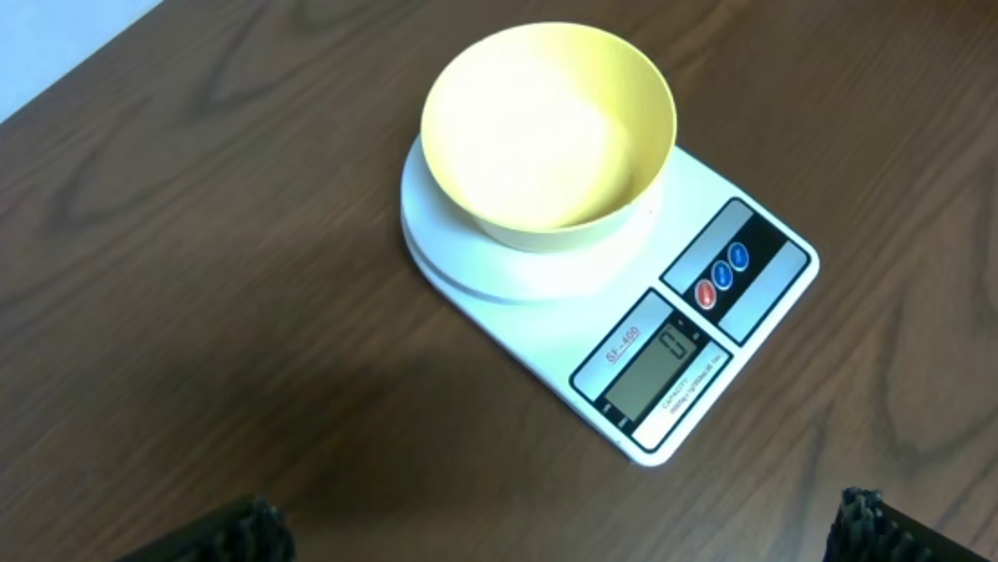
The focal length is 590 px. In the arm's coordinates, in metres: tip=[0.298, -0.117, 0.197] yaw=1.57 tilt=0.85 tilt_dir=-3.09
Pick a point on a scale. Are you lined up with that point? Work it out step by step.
Scale: at (636, 317)
Spot straight below the gripper: (584, 555)
Offset right in the picture ~ 0.027 m
Offset up in the picture ~ 0.114 m
Picture right, in the arm's axes = (cos(yaw), sin(yaw)) = (cos(1.57), sin(1.57)) = (0.001, 1.000)
Picture up, in the arm's axes = (-sin(yaw), cos(yaw)) = (-1.000, 0.001)
Move = offset right * picture right + offset up * picture up = 0.027 * (0.001, 1.000) + 0.114 * (-1.000, 0.001) = (-0.114, 0.027) m
Goal = tip + move = (0.298, -0.117) + (-0.114, 0.027) = (0.184, -0.090) m
Distance to move = sqrt((-0.114)**2 + 0.027**2) = 0.117 m
Lined up (within 0.02 m)? 0.117 >= 0.02, so no
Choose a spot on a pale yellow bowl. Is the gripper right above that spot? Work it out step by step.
Pale yellow bowl: at (547, 118)
Spot straight below the gripper: (584, 555)
Offset right in the picture ~ -0.018 m
Offset up in the picture ~ 0.217 m
Picture right, in the arm's axes = (cos(yaw), sin(yaw)) = (cos(1.57), sin(1.57)) = (0.001, 1.000)
Picture up, in the arm's axes = (-sin(yaw), cos(yaw)) = (-1.000, 0.001)
Move = offset right * picture right + offset up * picture up = -0.018 * (0.001, 1.000) + 0.217 * (-1.000, 0.001) = (-0.217, -0.018) m
Goal = tip + move = (0.298, -0.117) + (-0.217, -0.018) = (0.081, -0.135) m
Distance to move = sqrt((-0.217)**2 + (-0.018)**2) = 0.218 m
Lined up (within 0.02 m)? 0.218 >= 0.02, so no
